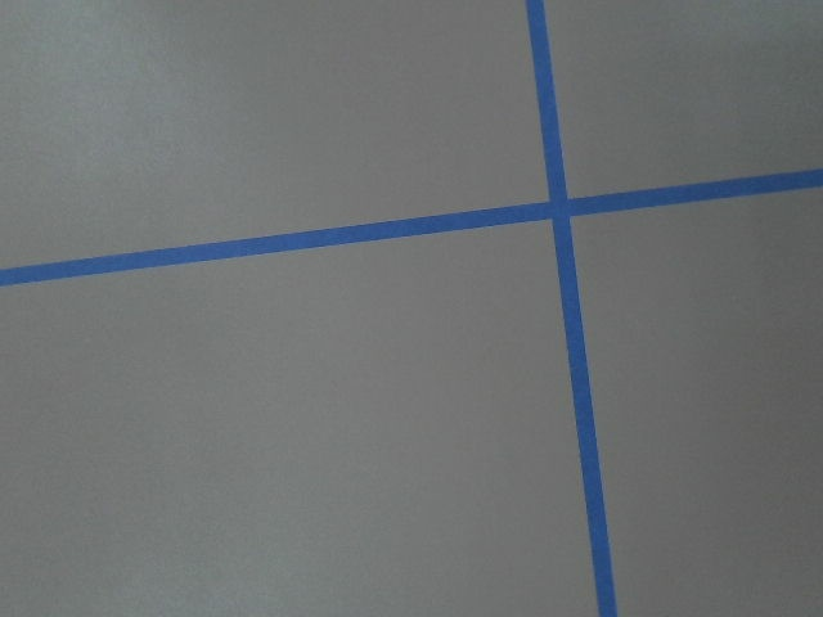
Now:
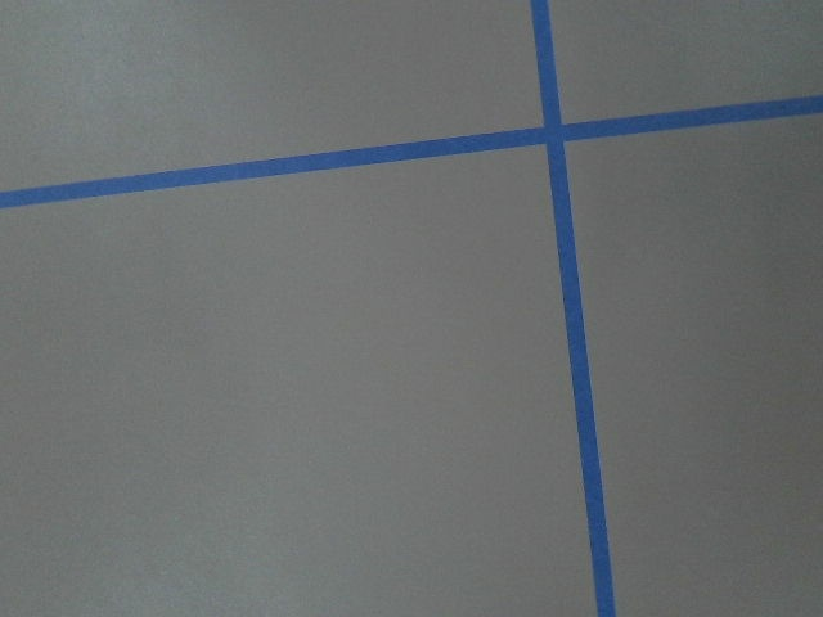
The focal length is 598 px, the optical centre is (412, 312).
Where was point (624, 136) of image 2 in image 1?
[631, 211]
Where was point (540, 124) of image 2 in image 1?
[546, 199]
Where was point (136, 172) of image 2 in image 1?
[135, 249]
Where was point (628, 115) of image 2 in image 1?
[635, 189]
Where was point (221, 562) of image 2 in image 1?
out of view
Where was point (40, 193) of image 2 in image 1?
[36, 271]
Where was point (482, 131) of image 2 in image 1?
[487, 206]
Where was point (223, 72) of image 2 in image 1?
[222, 147]
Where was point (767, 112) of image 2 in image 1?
[776, 185]
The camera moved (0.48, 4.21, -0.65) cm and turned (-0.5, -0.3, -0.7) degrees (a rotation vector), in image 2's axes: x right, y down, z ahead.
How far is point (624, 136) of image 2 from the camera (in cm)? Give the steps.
Match in image 1: (631, 211)
Lens distortion: small
Without the rotation = (631, 211) rotated by (0.5, 0.3, 0.7) degrees = (636, 208)
Disparity in y = 208 - 136 = 72 px
Pixels from centre = 208 - 312 = -104 px
Depth = (focal length × move down - pixels from centre × move ahead) / disparity = (598 × 4.21 - (-104) × (-0.65)) / 72 = (2517.58 - 67.6) / 72 = 2449.98 / 72 = 34.0 cm
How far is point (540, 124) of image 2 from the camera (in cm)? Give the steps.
Match in image 1: (546, 199)
Lens distortion: small
Without the rotation = (546, 199) rotated by (0.5, 0.3, 0.7) degrees = (551, 195)
Disparity in y = 195 - 124 = 71 px
Pixels from centre = 195 - 312 = -117 px
Depth = (focal length × move down - pixels from centre × move ahead) / disparity = (598 × 4.21 - (-117) × (-0.65)) / 71 = (2517.58 - 76.05) / 71 = 2441.53 / 71 = 34.4 cm
